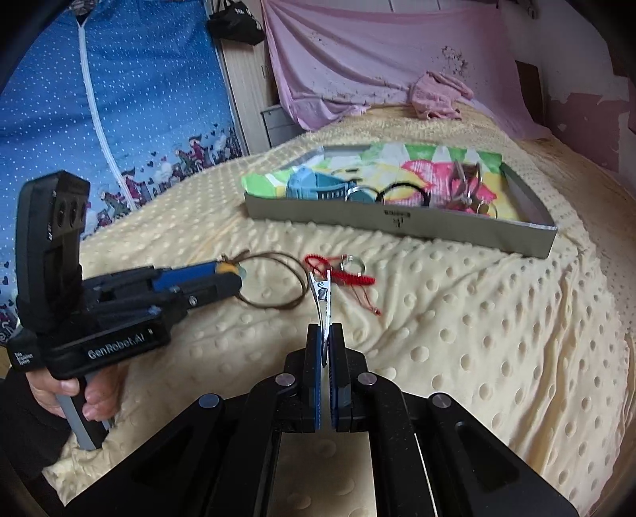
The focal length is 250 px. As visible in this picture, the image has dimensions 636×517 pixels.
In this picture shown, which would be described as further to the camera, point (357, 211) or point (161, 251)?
point (161, 251)

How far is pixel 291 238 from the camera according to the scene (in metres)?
0.239

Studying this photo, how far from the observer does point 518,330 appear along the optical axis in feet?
0.388

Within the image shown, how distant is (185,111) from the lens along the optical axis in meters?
0.798

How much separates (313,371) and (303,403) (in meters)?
0.014

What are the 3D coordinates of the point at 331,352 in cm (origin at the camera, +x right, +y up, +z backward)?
(0.5, -3.5, -9.7)

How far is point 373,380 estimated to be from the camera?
7.6 centimetres

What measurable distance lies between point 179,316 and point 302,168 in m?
0.228

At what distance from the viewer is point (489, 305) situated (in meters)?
0.138

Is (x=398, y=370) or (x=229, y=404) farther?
(x=398, y=370)

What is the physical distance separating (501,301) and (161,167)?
108.7 cm

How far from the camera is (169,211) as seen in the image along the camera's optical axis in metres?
0.335

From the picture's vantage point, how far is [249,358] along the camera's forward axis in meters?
0.147

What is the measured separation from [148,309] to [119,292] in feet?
0.220

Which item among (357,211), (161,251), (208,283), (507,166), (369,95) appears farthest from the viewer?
(369,95)

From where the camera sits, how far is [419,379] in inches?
4.39

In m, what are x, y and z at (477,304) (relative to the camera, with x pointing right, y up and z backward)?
(0.108, -0.025, -0.142)

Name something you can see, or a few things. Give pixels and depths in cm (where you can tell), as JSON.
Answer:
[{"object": "red cord bracelet", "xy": [349, 276]}, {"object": "silver hair clip", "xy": [322, 296], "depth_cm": 13.3}]
